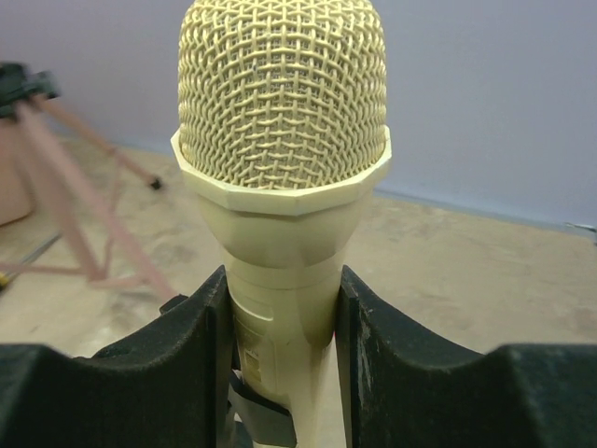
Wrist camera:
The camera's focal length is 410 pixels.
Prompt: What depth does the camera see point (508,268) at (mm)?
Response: 515

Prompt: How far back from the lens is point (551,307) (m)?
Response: 0.473

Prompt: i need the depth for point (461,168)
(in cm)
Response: 58.3

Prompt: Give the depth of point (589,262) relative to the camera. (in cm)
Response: 52.4

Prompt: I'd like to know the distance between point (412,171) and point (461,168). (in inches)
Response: 2.6

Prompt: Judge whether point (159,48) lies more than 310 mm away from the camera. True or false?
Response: true

